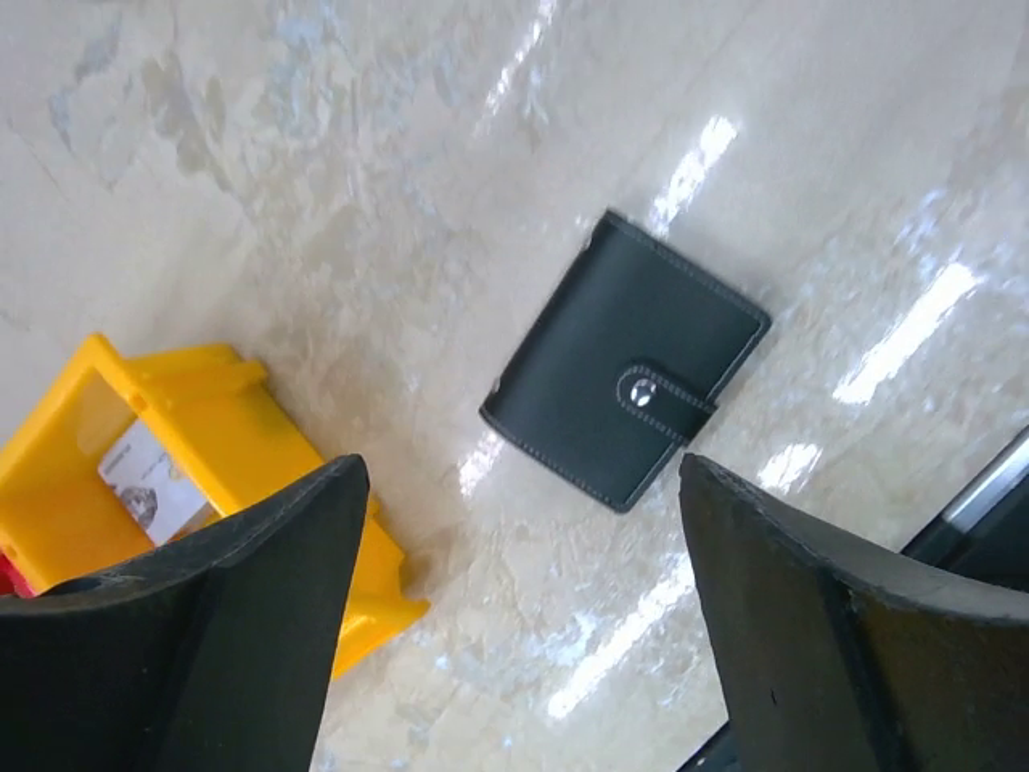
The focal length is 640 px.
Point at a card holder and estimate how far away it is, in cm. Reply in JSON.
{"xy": [623, 365], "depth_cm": 25.4}
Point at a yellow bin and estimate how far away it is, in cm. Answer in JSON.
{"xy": [204, 402], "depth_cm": 27.4}
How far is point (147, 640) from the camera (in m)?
0.064
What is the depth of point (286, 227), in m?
0.302
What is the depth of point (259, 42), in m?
0.288
